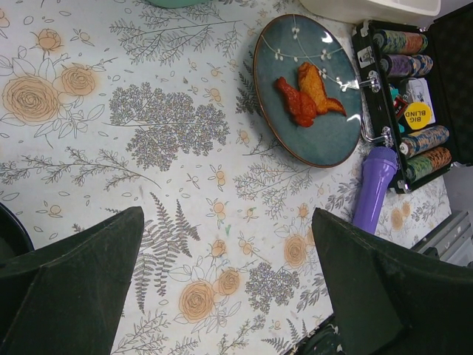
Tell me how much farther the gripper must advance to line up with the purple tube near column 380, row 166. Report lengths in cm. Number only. 21.9
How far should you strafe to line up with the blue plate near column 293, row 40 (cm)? right by 8.5
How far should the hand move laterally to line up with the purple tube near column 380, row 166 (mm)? right by 230
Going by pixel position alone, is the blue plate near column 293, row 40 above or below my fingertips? above
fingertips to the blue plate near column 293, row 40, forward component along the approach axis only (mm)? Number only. 321
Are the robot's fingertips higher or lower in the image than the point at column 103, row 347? higher
